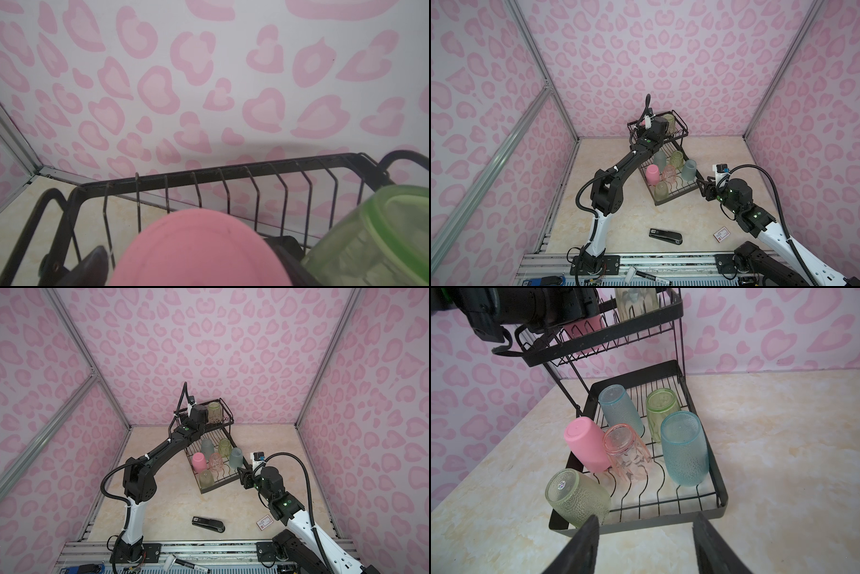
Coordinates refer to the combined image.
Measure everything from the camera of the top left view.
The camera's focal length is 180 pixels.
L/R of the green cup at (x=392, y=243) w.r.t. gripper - Right.
